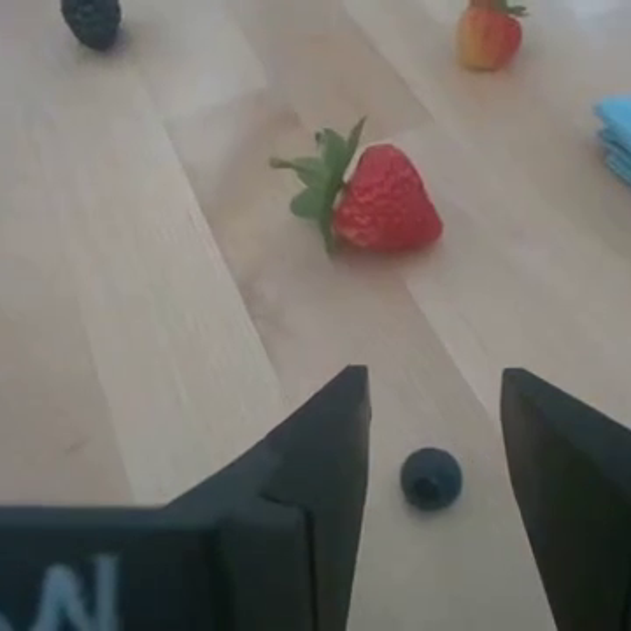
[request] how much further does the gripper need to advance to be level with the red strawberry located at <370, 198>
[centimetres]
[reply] 6.7 centimetres
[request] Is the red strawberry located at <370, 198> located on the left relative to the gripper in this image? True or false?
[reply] true
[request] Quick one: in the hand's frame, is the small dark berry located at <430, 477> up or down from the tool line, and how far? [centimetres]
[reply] 3.0 centimetres down
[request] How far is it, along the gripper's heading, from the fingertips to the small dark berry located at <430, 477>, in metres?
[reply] 0.021 metres
